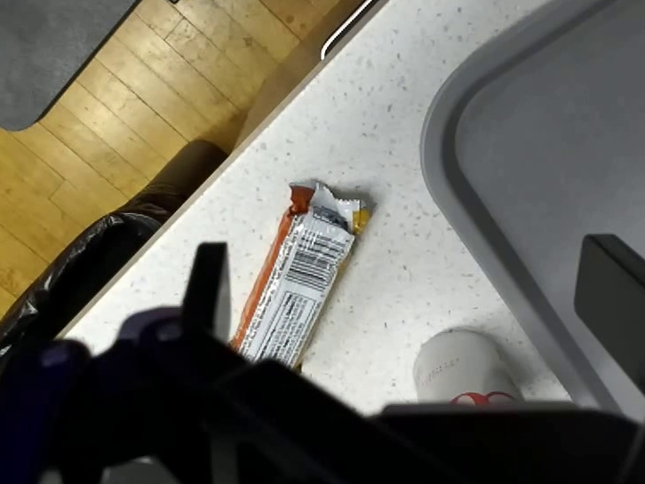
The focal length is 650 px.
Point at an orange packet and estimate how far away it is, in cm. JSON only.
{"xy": [298, 281], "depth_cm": 35.9}
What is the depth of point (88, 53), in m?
0.387
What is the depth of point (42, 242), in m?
1.366
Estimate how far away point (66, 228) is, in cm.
135.2
